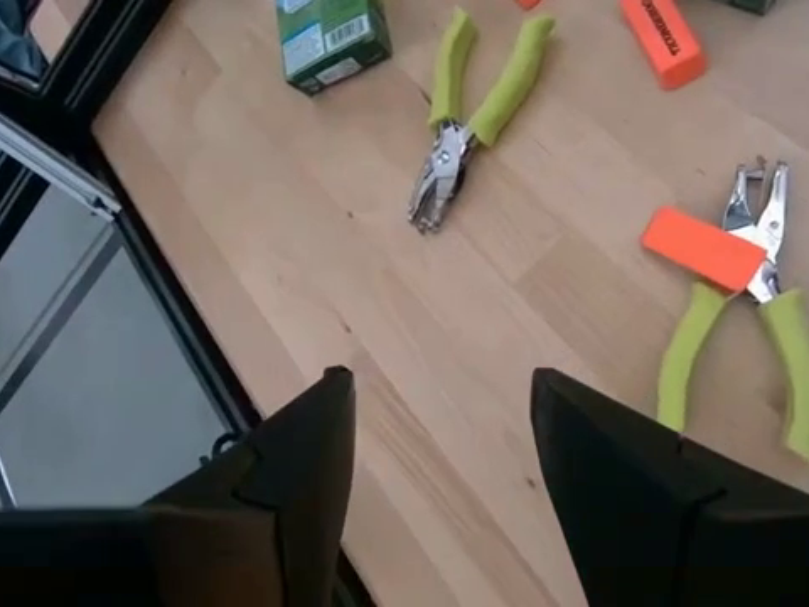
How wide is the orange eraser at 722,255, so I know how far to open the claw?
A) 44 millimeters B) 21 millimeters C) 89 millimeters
B) 21 millimeters
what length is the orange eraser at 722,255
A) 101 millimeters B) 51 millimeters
B) 51 millimeters
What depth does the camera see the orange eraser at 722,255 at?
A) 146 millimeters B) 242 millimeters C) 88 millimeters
B) 242 millimeters
